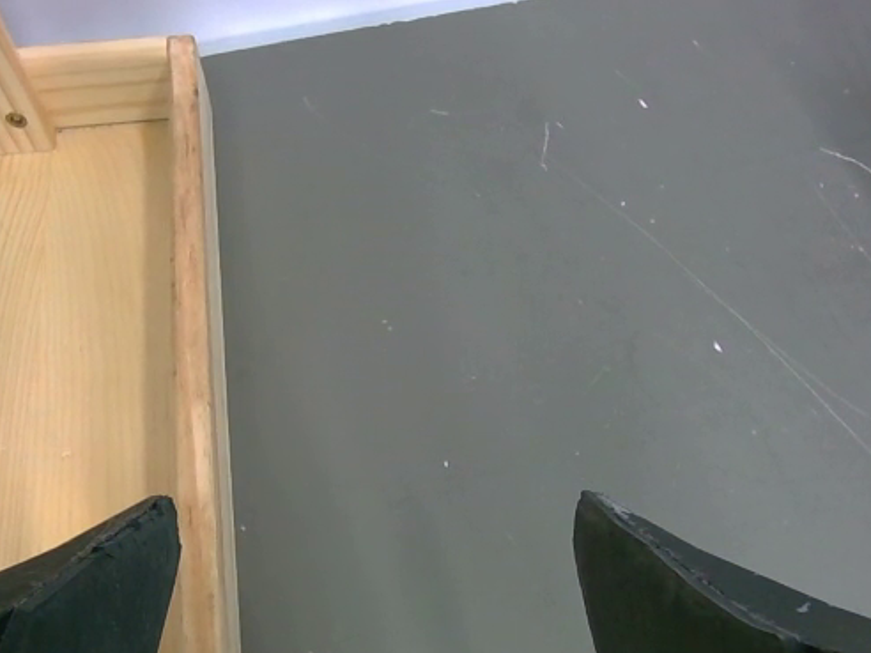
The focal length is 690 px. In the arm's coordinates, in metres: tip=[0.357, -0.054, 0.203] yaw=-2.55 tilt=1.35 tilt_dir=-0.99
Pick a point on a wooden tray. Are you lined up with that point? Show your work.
Wooden tray: at (6, 441)
Going straight down, the gripper lands at: (372, 652)
Gap right in the picture ≈ -0.186 m
Gap up in the picture ≈ 0.100 m
Picture right, in the arm's axes = (cos(yaw), sin(yaw)) = (cos(-2.55), sin(-2.55)) = (-0.830, -0.558)
Picture up, in the arm's axes = (-sin(yaw), cos(yaw)) = (0.558, -0.830)
Move = gap right * picture right + gap up * picture up = -0.186 * (-0.830, -0.558) + 0.100 * (0.558, -0.830) = (0.210, 0.021) m
New position = tip + move = (0.357, -0.054) + (0.210, 0.021) = (0.567, -0.033) m
Distance to move = sqrt(0.210^2 + 0.021^2) = 0.211 m
Lined up (within 0.02 m)? 0.211 >= 0.02, so no
